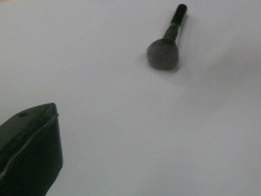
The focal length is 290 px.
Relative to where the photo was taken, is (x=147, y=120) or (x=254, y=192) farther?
(x=147, y=120)

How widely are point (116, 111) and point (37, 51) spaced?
0.129m

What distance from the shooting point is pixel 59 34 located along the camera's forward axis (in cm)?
35.8

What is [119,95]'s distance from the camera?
27.1 centimetres

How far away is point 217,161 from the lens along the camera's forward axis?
0.213 m

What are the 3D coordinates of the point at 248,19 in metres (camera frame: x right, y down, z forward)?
(0.182, -0.121, 0.427)

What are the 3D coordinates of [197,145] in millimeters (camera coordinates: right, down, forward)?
(54, 38, 225)

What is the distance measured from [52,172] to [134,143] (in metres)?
0.141

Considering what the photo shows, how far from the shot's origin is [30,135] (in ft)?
0.256

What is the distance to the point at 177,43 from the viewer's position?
1.105 ft

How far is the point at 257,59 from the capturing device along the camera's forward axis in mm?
334

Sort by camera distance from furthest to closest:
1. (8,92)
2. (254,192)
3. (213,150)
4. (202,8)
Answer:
1. (202,8)
2. (8,92)
3. (213,150)
4. (254,192)

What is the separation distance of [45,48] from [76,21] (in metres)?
0.075

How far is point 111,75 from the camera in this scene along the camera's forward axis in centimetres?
29.5

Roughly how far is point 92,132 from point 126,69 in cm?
9.4

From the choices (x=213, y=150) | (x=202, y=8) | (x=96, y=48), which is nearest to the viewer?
(x=213, y=150)

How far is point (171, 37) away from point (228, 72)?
7.5 centimetres

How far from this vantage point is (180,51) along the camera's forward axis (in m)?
0.340

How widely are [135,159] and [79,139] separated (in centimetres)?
4.7

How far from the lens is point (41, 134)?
8.3 centimetres

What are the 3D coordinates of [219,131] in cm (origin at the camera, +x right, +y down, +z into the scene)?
(7.5, 2.8, 23.8)

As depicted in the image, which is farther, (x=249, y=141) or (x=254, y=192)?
(x=249, y=141)

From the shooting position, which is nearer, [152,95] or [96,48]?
[152,95]
